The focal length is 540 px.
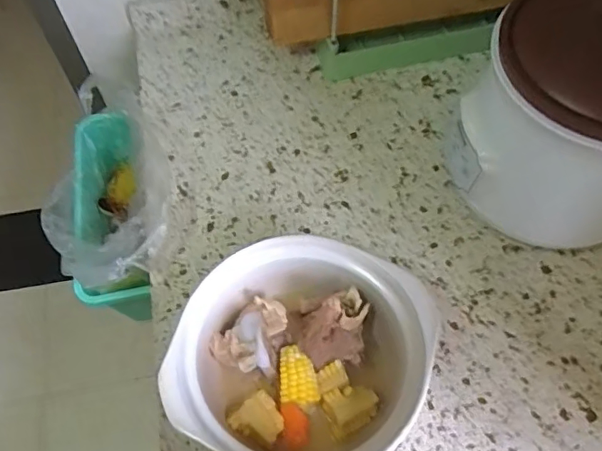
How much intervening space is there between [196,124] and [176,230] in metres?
0.154

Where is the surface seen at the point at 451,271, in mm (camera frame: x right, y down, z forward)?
(161, 51, 588)

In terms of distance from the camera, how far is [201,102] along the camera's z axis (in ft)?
2.308

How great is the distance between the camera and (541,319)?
1.839 feet

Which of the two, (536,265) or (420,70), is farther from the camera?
(420,70)

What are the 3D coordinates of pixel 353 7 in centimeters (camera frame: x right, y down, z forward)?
(6.1, -26.1, 65.5)

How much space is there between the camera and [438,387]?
20.79 inches

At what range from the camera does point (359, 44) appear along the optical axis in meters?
0.718

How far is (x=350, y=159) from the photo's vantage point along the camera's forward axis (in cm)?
66.0

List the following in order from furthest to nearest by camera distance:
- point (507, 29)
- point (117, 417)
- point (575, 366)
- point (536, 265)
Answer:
point (117, 417) > point (536, 265) > point (575, 366) > point (507, 29)

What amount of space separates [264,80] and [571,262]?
1.433ft

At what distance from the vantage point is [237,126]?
68.8 cm

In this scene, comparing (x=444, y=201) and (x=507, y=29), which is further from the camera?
(x=444, y=201)

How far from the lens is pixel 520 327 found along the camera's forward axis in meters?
0.556

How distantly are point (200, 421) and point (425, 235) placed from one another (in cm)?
32.2

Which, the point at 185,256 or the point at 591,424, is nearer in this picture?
the point at 591,424

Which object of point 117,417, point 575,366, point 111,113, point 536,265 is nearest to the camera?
point 575,366

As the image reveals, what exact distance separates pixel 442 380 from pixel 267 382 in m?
0.172

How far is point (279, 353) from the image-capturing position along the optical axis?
503 mm

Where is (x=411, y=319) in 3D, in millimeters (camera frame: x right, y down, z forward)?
(94, 82, 464)

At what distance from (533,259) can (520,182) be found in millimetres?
112

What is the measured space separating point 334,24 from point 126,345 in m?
0.973

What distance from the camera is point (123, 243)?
55.9cm
